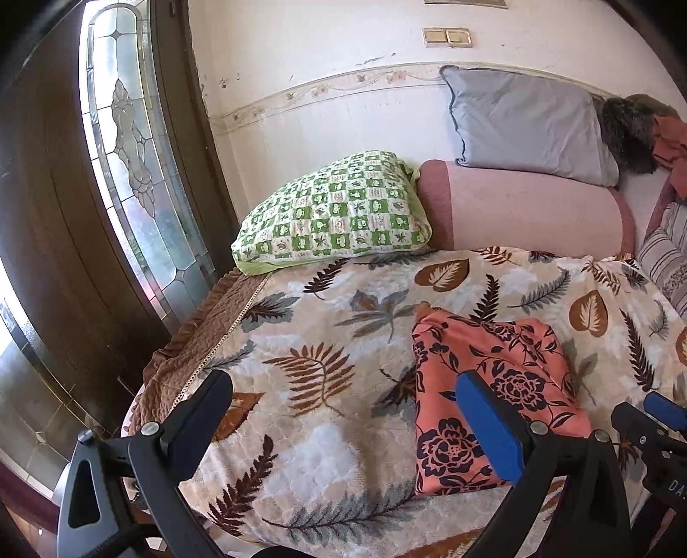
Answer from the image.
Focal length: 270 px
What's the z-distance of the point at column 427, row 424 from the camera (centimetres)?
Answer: I'd estimate 25.0 centimetres.
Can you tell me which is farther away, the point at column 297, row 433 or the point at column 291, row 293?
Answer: I'd go with the point at column 291, row 293.
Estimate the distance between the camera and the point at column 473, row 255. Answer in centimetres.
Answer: I'd say 63.5 centimetres.
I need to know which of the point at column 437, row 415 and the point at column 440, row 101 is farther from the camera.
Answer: I'd go with the point at column 440, row 101.
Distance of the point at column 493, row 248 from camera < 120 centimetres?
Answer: Yes.
